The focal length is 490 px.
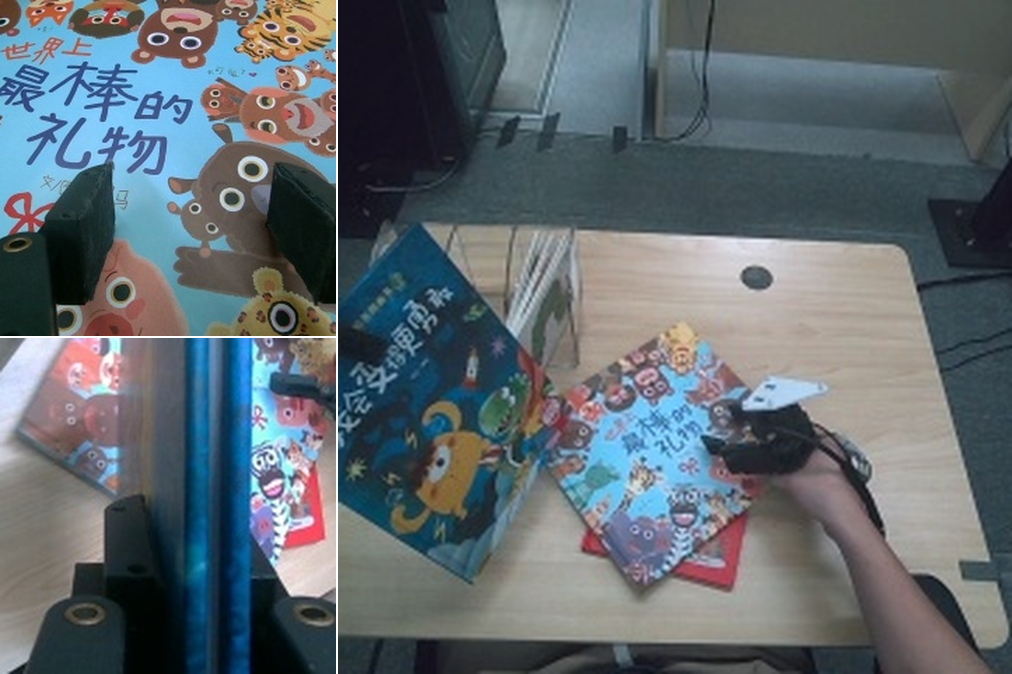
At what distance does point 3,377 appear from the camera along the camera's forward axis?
14.10 inches

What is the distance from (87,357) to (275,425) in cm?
19.0

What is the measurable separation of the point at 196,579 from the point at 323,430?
1.524 feet

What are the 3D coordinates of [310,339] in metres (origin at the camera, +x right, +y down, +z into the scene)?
(0.136, -0.162, 0.503)

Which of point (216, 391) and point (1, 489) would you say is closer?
point (216, 391)

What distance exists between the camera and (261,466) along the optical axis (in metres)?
0.458

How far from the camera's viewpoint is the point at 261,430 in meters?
0.461

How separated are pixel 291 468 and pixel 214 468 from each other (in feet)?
1.377

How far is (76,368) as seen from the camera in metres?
0.368

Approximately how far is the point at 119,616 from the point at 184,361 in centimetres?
3.9

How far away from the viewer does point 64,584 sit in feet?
1.214

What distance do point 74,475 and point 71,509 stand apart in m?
0.027

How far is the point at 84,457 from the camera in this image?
366 mm

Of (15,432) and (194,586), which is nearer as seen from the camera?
(194,586)

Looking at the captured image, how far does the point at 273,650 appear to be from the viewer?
7.6 cm

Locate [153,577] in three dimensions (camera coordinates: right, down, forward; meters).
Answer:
(-0.003, 0.013, 0.086)

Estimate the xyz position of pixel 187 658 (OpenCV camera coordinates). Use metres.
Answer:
(0.003, 0.022, 0.070)

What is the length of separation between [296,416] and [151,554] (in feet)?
1.377

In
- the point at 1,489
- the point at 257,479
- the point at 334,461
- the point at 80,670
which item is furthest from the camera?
the point at 334,461

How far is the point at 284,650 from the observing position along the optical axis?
72 millimetres

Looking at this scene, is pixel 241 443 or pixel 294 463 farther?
pixel 294 463

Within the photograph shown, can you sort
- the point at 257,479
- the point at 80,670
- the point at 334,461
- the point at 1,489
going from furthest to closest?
the point at 334,461
the point at 257,479
the point at 1,489
the point at 80,670

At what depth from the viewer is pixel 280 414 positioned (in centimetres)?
47.4
